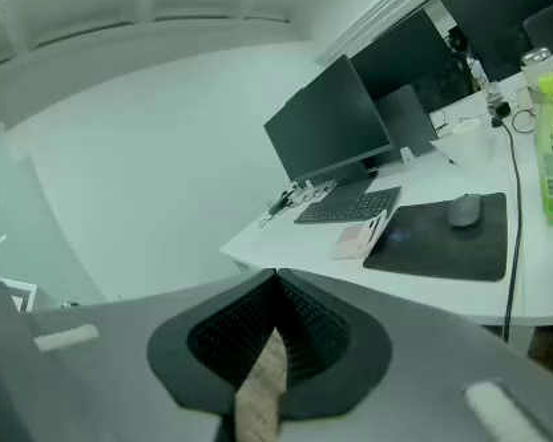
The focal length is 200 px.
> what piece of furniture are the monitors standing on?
desk
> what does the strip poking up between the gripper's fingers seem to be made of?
it looks like it's made of wood.
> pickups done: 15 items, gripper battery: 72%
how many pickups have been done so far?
15 items
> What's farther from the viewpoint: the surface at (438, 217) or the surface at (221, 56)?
surface at (221, 56)
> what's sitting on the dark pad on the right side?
a computer mouse
